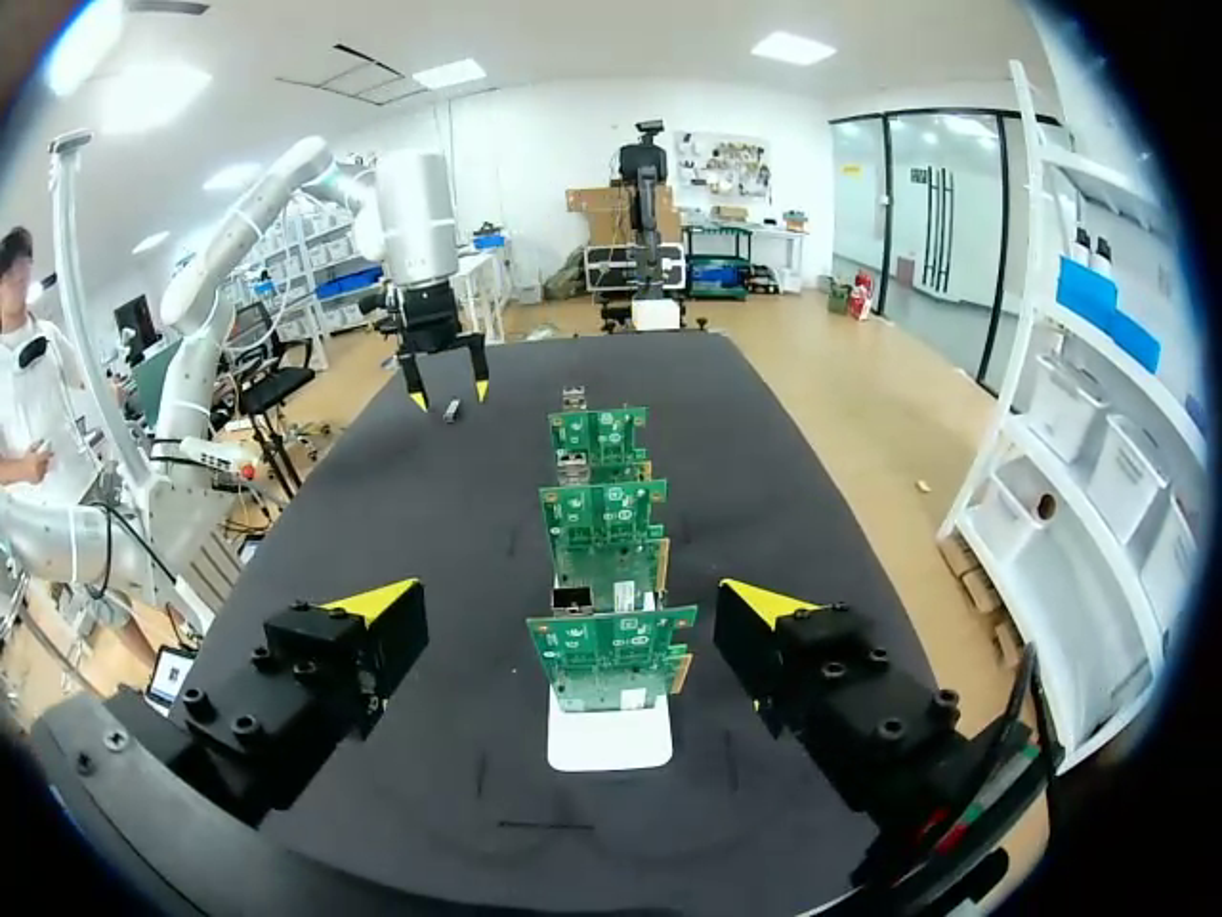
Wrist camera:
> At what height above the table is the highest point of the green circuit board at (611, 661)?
14.2 cm
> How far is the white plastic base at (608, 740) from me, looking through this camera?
20.5 cm
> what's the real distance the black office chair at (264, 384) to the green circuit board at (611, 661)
225.7 cm
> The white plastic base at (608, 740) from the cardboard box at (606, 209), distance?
359.4 cm
